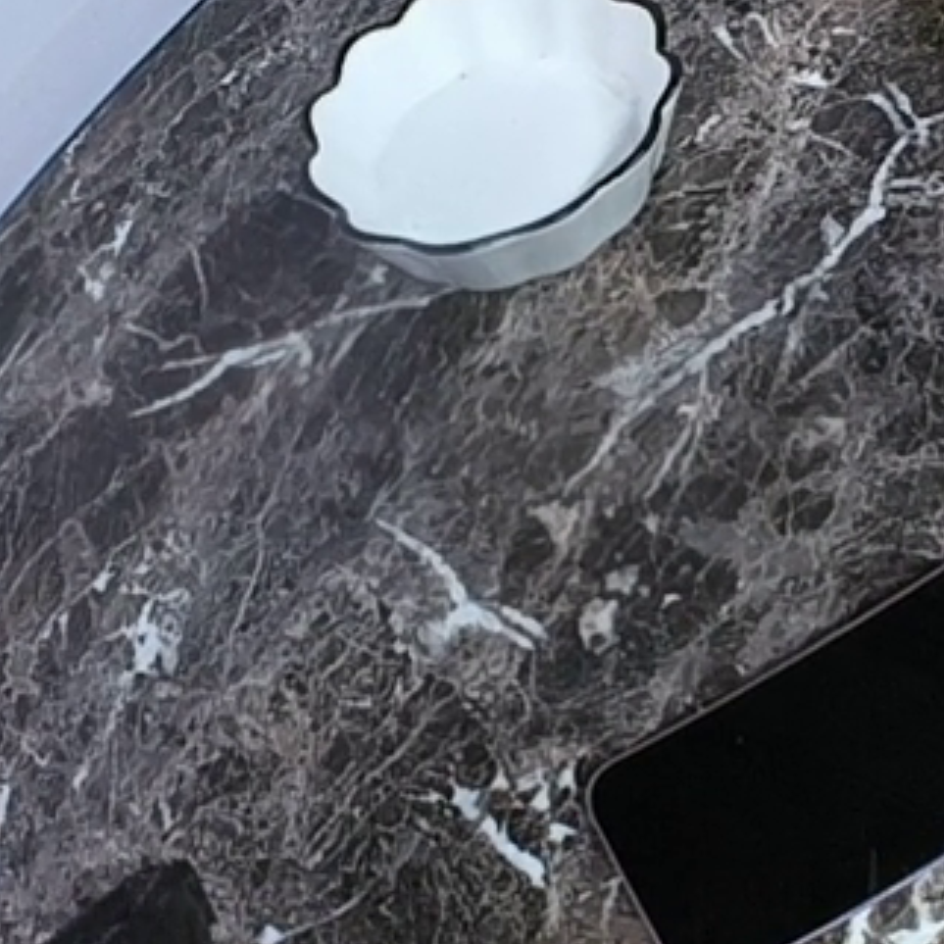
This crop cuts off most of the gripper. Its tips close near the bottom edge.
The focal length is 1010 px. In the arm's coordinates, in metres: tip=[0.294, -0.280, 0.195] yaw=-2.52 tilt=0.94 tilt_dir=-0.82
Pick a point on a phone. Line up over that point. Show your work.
Phone: pixel (807, 798)
Where the gripper would land: (738, 913)
Error right in the picture ≈ 0.020 m
Error up in the picture ≈ 0.031 m
Picture right, in the arm's axes = (cos(yaw), sin(yaw)) = (cos(-2.52), sin(-2.52)) = (-0.813, -0.582)
Picture up, in the arm's axes = (-sin(yaw), cos(yaw)) = (0.582, -0.813)
Move = error right * picture right + error up * picture up = 0.020 * (-0.813, -0.582) + 0.031 * (0.582, -0.813) = (0.002, -0.037) m
Target = tip + move = (0.294, -0.280) + (0.002, -0.037) = (0.296, -0.317) m
Distance to move = sqrt(0.002^2 + (-0.037)^2) = 0.037 m
Already lined up (within 0.02 m)? 0.037 >= 0.02, so no
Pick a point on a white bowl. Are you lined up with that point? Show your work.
White bowl: pixel (492, 124)
Where the gripper would land: (738, 913)
Error right in the picture ≈ -0.076 m
Error up in the picture ≈ 0.283 m
Picture right, in the arm's axes = (cos(yaw), sin(yaw)) = (cos(-2.52), sin(-2.52)) = (-0.813, -0.582)
Picture up, in the arm's axes = (-sin(yaw), cos(yaw)) = (0.582, -0.813)
Move = error right * picture right + error up * picture up = -0.076 * (-0.813, -0.582) + 0.283 * (0.582, -0.813) = (0.226, -0.186) m
Target = tip + move = (0.294, -0.280) + (0.226, -0.186) = (0.520, -0.466) m
Distance to move = sqrt(0.226^2 + (-0.186)^2) = 0.293 m
Lined up (within 0.02 m)? 0.293 >= 0.02, so no
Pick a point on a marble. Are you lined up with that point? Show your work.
Marble: pixel (245, 551)
Where the gripper would land: (738, 913)
Error right in the picture ≈ -0.162 m
Error up in the picture ≈ 0.119 m
Picture right, in the arm's axes = (cos(yaw), sin(yaw)) = (cos(-2.52), sin(-2.52)) = (-0.813, -0.582)
Picture up, in the arm's axes = (-sin(yaw), cos(yaw)) = (0.582, -0.813)
Move = error right * picture right + error up * picture up = -0.162 * (-0.813, -0.582) + 0.119 * (0.582, -0.813) = (0.201, -0.002) m
Target = tip + move = (0.294, -0.280) + (0.201, -0.002) = (0.495, -0.282) m
Distance to move = sqrt(0.201^2 + (-0.002)^2) = 0.201 m
Lined up (within 0.02 m)? 0.201 >= 0.02, so no
